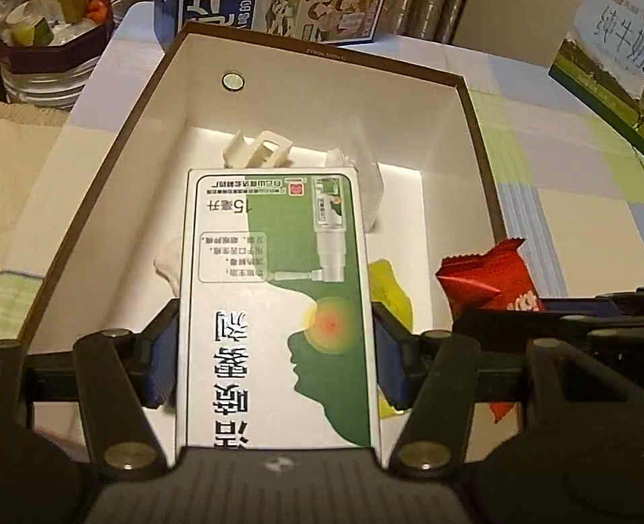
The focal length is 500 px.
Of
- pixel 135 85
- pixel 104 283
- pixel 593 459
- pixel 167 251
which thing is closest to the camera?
pixel 593 459

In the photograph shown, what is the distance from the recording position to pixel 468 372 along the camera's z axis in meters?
0.090

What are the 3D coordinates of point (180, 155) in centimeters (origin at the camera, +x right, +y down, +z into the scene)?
(-12.9, -9.5, 43.6)

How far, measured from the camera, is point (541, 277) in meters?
0.445

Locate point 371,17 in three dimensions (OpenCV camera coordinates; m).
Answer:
(0.069, -0.313, 0.596)

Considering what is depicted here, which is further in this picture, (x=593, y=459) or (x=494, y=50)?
(x=494, y=50)

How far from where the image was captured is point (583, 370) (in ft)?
0.279

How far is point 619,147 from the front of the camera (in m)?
0.617

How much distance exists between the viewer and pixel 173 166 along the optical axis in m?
0.427

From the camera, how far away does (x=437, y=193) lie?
16.99 inches

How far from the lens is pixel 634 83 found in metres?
0.582

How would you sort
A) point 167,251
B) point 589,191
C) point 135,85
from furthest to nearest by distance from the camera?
point 589,191, point 135,85, point 167,251

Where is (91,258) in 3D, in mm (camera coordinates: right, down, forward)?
(-134, 1, 274)

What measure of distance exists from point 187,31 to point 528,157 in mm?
405

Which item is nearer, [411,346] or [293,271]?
[411,346]

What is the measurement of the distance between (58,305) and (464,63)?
2.038 ft

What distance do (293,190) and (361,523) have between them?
11.0cm

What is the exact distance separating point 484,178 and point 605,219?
0.926ft

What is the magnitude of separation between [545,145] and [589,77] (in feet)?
0.609

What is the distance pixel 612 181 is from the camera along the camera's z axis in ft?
1.849

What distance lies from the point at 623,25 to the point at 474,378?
2.305 feet

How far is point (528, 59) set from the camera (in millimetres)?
1046
